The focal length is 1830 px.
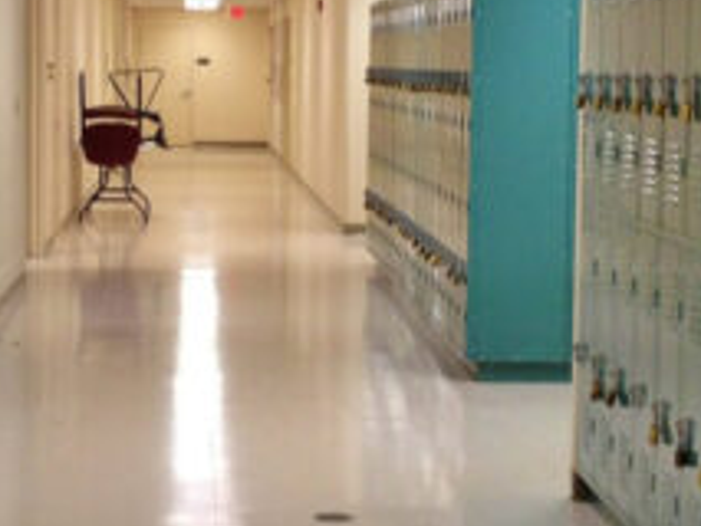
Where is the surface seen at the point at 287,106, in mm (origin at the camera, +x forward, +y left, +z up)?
(25776, 889, 2203)

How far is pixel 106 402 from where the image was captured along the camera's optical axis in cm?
827

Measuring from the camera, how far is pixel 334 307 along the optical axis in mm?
11722

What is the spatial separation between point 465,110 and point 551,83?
0.51 metres

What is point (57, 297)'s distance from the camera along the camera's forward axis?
1192cm

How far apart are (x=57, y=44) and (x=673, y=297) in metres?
10.9

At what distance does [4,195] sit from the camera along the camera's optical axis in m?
11.8

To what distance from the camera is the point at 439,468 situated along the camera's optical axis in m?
7.13

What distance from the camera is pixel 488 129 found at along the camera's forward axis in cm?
921

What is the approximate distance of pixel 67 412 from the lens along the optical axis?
317 inches

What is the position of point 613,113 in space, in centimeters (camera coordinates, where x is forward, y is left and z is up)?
(617, -87, 50)

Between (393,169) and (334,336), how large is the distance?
2.50 metres

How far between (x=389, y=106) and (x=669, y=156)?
748 cm

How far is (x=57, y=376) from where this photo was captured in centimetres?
897

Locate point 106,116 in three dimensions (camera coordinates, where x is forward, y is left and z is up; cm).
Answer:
(1927, 258, 155)

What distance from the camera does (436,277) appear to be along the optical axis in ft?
34.0

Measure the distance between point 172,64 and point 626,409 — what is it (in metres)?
28.4

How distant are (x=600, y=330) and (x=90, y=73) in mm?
15193
